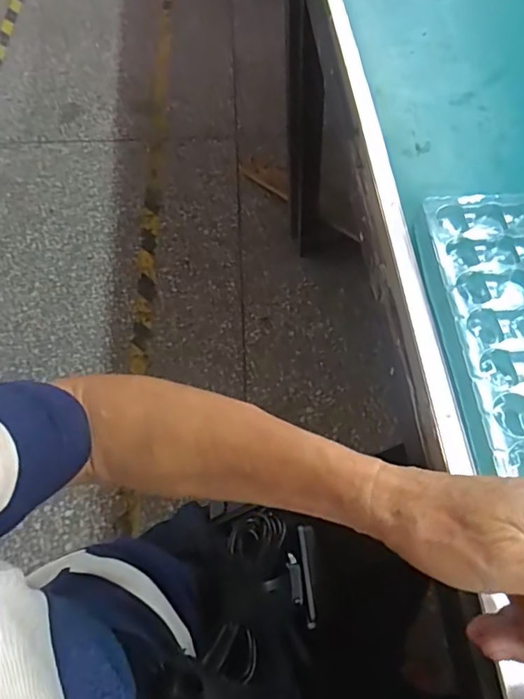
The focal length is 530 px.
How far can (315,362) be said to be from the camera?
1.190 meters

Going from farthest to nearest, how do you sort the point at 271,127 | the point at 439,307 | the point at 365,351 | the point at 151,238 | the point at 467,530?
1. the point at 271,127
2. the point at 151,238
3. the point at 365,351
4. the point at 439,307
5. the point at 467,530

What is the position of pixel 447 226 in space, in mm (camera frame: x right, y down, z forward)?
(155, -103, 416)

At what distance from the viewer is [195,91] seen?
161.0 centimetres

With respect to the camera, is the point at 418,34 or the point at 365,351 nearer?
the point at 418,34

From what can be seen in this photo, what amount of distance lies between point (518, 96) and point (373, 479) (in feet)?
1.496

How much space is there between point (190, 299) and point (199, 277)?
61mm

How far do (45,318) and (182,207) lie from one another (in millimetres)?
442

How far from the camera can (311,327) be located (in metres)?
1.205

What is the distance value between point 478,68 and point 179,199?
1022mm

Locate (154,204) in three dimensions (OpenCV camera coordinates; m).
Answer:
(-0.277, -0.390, 1.420)

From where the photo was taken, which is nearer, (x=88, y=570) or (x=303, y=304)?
(x=88, y=570)

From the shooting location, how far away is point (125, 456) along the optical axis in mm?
341

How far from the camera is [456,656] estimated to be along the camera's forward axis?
0.404 m

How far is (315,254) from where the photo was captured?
51.50 inches

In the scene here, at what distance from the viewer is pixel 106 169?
1.505m

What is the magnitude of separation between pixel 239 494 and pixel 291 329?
894 mm

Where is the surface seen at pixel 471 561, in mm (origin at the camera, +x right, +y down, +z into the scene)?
(92, 91, 224)

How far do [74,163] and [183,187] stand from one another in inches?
12.55

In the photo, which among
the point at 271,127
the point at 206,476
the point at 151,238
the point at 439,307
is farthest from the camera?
the point at 271,127

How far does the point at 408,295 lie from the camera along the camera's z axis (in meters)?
0.401

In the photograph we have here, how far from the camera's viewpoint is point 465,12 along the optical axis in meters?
0.594

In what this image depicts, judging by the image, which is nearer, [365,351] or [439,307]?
[439,307]
